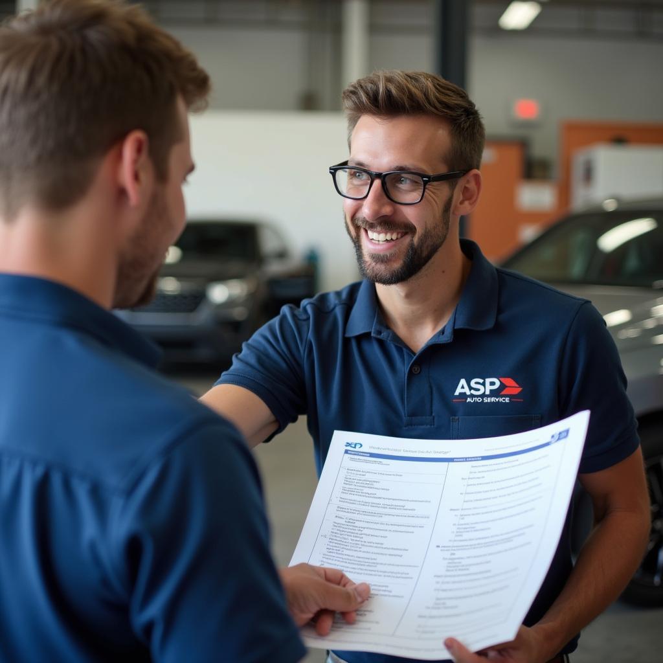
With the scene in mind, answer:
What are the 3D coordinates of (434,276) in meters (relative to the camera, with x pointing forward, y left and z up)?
(1.67, -0.21, 0.11)

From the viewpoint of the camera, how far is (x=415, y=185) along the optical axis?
162cm

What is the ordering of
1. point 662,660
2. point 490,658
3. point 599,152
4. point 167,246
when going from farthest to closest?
1. point 599,152
2. point 662,660
3. point 490,658
4. point 167,246

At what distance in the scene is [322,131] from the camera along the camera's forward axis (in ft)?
39.5

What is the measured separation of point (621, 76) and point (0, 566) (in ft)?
48.6

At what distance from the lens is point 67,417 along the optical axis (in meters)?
0.72

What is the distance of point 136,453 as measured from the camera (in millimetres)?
694

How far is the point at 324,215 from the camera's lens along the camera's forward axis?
1212 centimetres

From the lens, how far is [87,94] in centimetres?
78

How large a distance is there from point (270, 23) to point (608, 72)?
221 inches

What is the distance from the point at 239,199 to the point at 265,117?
1240mm

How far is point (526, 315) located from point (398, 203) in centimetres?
32

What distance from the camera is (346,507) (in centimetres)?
129

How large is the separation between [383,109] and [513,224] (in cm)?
1223

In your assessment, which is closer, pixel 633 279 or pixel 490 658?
pixel 490 658

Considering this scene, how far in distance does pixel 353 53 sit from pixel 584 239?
9.03 meters

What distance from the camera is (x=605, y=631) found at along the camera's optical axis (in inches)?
123

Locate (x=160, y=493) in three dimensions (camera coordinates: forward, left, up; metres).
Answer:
(0.69, 0.14, -0.13)

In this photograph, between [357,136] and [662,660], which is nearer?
[357,136]

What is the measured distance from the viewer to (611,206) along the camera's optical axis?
4305 millimetres

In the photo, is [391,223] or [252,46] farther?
[252,46]

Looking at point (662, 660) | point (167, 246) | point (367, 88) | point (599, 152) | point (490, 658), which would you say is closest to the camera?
point (167, 246)

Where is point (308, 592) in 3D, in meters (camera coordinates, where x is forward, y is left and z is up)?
(1.10, 0.03, -0.34)
